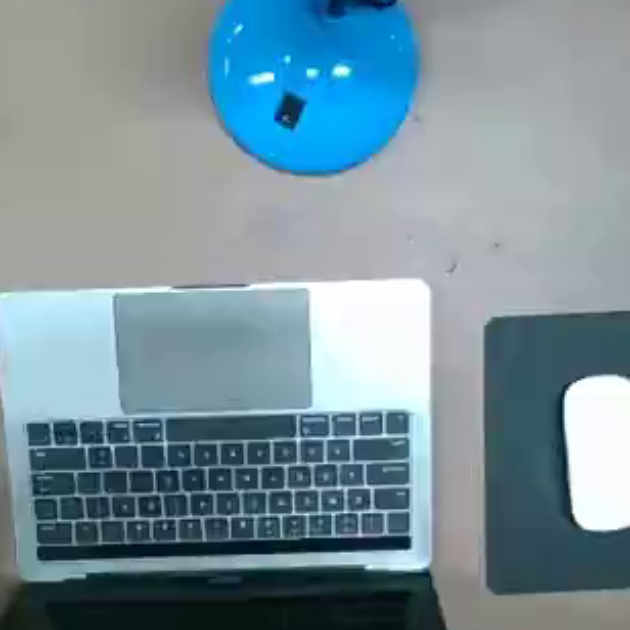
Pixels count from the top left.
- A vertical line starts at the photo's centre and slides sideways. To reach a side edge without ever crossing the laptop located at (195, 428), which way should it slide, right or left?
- Right.
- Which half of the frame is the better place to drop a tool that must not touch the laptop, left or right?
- Right.
